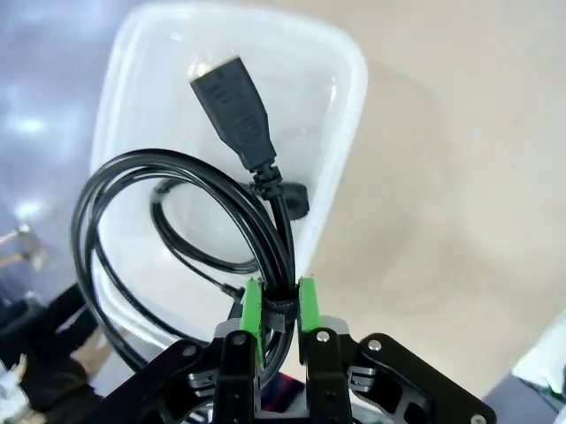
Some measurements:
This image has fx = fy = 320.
please estimate depth for pixel (80, 297)
(in meters) No need to be exact. Just the number. Answer: 1.3
Would pixel (369, 47) be more than 0.6 m from the camera in this shot? Yes or no? Answer: No
What is the depth value of pixel (34, 283)? (in meters) No need to be exact. Just the number. Answer: 2.1
Work out how far pixel (45, 238) is from pixel (34, 283). (in meters) No need to be exact. Just the number. Answer: 0.6
Which has more distance from the camera: pixel (49, 171) or pixel (45, 238)? Answer: pixel (45, 238)
Work out which of pixel (486, 346) and pixel (8, 155) is closer to the camera. Answer: pixel (486, 346)
What is the Euclidean distance between pixel (80, 297) and pixel (8, 155)? (in meters) No need to be exact. Just the number. Answer: 1.0
